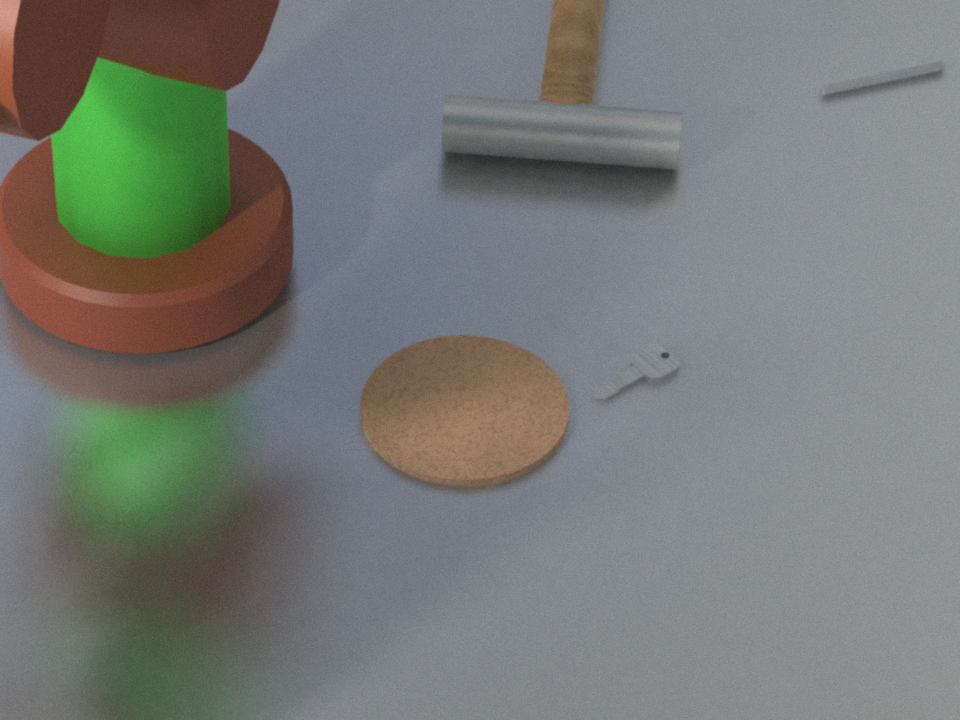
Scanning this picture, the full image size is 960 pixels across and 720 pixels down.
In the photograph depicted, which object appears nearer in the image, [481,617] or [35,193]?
[481,617]

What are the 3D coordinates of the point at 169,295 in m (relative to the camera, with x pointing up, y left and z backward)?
(0.028, 0.134, -1.601)

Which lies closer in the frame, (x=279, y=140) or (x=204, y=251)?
(x=204, y=251)

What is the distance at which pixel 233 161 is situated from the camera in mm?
1666

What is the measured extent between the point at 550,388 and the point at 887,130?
24.6 cm

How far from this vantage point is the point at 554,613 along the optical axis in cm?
151.4

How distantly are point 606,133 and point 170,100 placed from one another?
0.24m

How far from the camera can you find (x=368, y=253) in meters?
1.67

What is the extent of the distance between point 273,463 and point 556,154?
9.13 inches

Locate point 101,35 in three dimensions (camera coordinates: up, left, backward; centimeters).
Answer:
(12.8, 14.9, -145.6)

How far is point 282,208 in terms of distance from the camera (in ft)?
5.39

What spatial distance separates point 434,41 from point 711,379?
0.874ft

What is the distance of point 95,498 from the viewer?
5.108 ft

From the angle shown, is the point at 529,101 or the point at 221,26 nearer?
the point at 221,26

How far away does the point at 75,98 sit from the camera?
4.735ft

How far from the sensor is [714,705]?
1478 millimetres

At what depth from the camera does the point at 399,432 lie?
1584 millimetres
